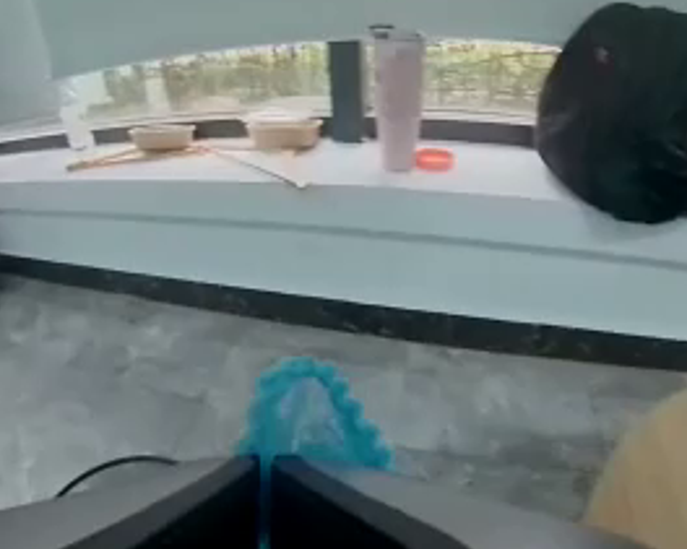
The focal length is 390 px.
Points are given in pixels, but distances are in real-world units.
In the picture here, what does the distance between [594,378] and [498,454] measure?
1.054ft

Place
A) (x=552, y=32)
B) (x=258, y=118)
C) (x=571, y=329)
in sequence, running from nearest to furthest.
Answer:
(x=552, y=32)
(x=571, y=329)
(x=258, y=118)

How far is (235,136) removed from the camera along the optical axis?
983 millimetres

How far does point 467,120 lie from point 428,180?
10.90 inches

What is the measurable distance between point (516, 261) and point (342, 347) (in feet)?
1.372

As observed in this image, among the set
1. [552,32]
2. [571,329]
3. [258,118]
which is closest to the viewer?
[552,32]

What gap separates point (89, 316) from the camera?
965mm

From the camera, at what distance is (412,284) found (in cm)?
82.7

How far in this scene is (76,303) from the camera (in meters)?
1.009

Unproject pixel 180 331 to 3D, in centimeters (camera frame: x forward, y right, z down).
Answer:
(93.6, -40.9, 14.9)

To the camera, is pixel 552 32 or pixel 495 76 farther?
pixel 495 76

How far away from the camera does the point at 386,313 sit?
888 mm

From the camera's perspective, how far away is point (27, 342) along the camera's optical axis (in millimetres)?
864

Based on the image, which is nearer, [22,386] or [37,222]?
[22,386]

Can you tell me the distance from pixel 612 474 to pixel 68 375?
101.2 centimetres

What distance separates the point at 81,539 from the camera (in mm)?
54

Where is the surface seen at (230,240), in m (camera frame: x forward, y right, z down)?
(0.848, -0.251, -0.075)

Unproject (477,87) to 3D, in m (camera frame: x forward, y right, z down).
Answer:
(0.884, 0.330, -0.440)

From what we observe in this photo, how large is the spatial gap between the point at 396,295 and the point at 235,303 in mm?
405

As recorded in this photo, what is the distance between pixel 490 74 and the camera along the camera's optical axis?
0.861 metres

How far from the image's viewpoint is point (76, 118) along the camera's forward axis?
2.914 ft

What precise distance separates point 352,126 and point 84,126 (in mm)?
750

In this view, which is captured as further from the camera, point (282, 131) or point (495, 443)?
point (282, 131)
